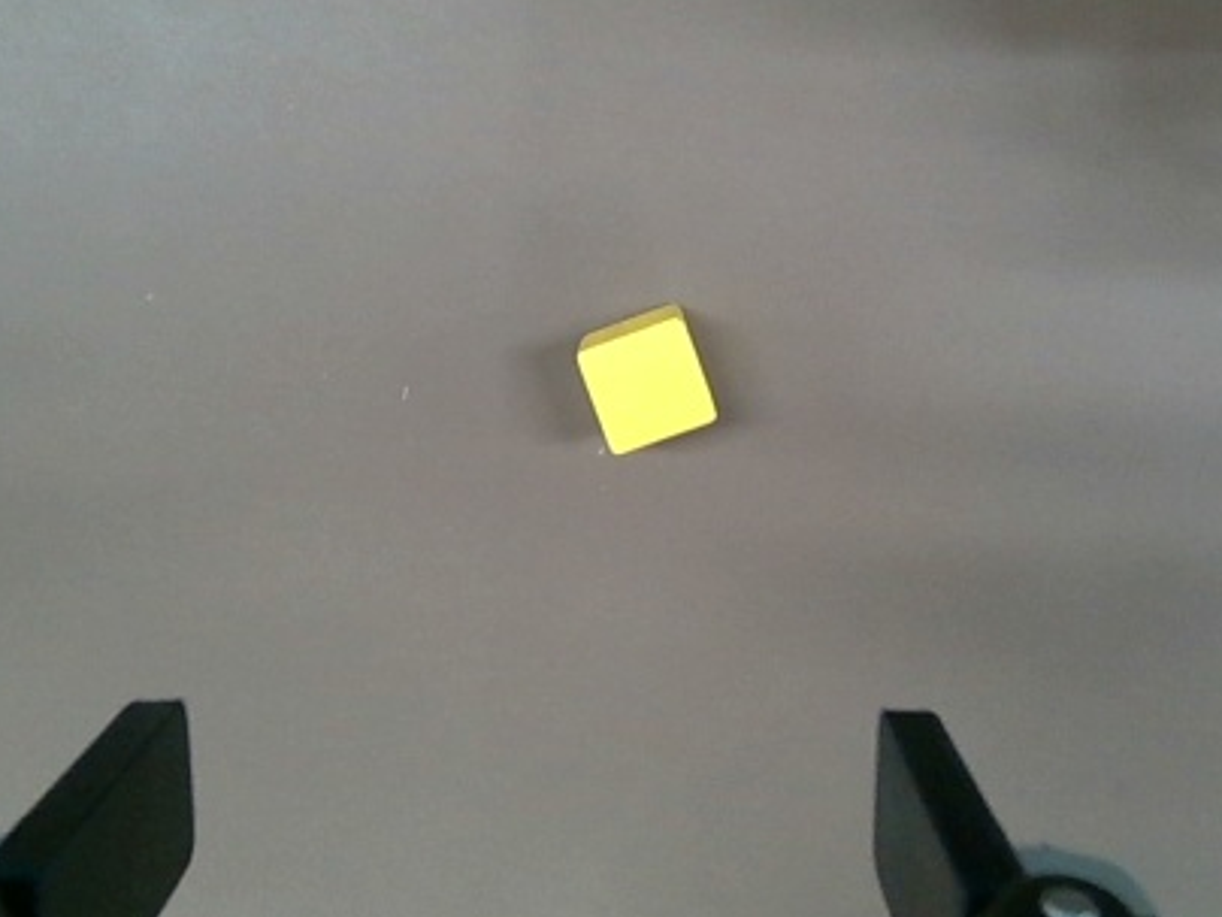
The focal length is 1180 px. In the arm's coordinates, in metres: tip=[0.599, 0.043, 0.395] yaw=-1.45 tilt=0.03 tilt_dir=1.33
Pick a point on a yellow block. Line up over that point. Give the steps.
Yellow block: at (645, 376)
Where the gripper would land: (612, 367)
Error right in the image: about 0.015 m
Error up in the image: about -0.005 m
Image right, in the arm's axes = (cos(yaw), sin(yaw)) = (cos(-1.45), sin(-1.45)) = (0.121, -0.993)
Image up, in the arm's axes = (-sin(yaw), cos(yaw)) = (0.993, 0.121)
Move = error right * image right + error up * image up = 0.015 * (0.121, -0.993) + (-0.005) * (0.993, 0.121) = (-0.003, -0.015) m
New position = tip + move = (0.599, 0.043) + (-0.003, -0.015) = (0.596, 0.028) m
Length of the move = sqrt((-0.003)^2 + (-0.015)^2) = 0.015 m
Lined up already (within 0.02 m)? 0.015 < 0.02, so yes
